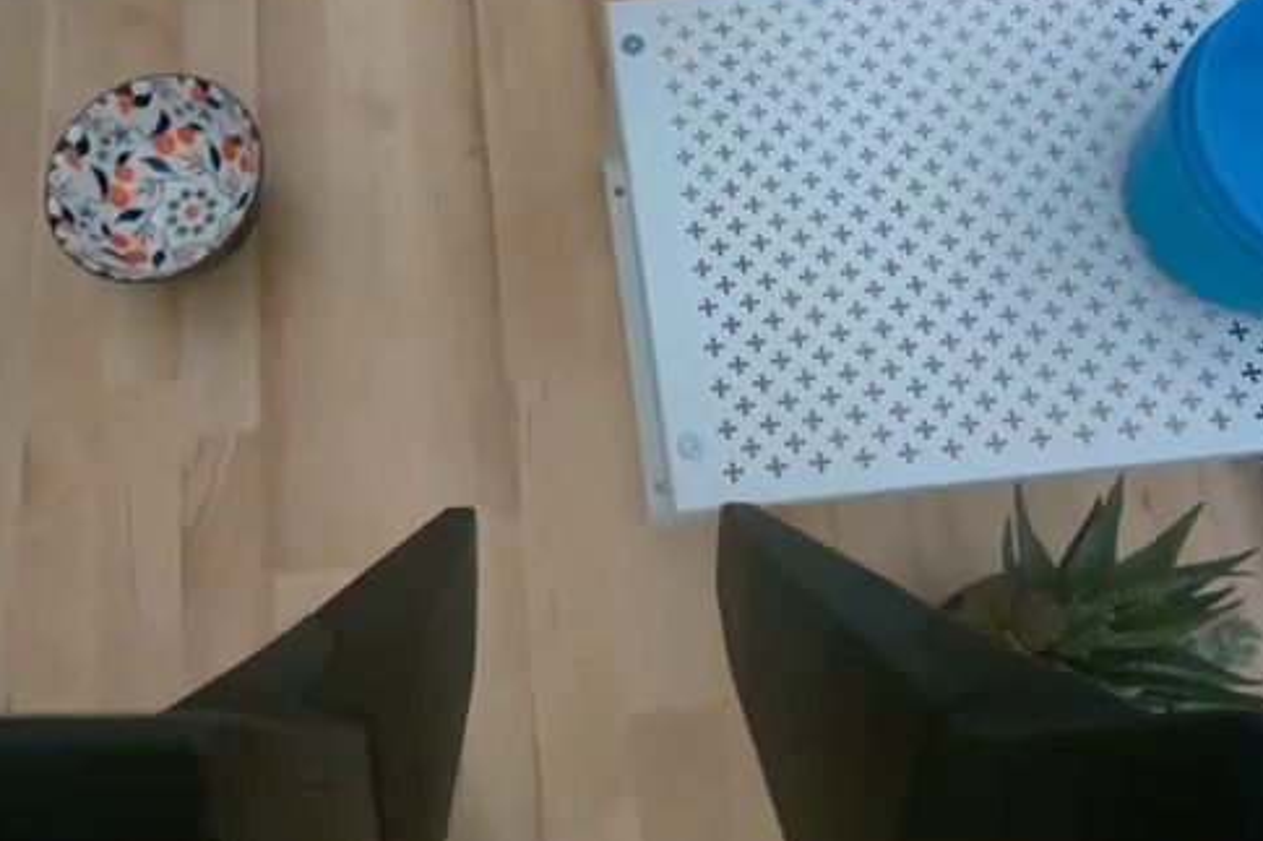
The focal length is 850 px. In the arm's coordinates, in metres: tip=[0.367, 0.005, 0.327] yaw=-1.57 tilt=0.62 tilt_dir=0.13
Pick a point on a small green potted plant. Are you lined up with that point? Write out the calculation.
Small green potted plant: pixel (1076, 602)
Spot straight below the gripper: (601, 597)
Offset right in the picture ≈ 0.192 m
Offset up in the picture ≈ -0.003 m
Picture right, in the arm's axes = (cos(yaw), sin(yaw)) = (cos(-1.57), sin(-1.57)) = (0.001, -1.000)
Picture up, in the arm's axes = (-sin(yaw), cos(yaw)) = (1.000, 0.001)
Move = offset right × picture right + offset up × picture up = 0.192 × (0.001, -1.000) + (-0.003) × (1.000, 0.001) = (-0.003, -0.192) m
New position = tip + move = (0.367, 0.005) + (-0.003, -0.192) = (0.364, -0.187) m
Length of the move = √((-0.003)² + (-0.192)²) = 0.192 m
Lined up (within 0.02 m)? 0.192 ≥ 0.02, so no
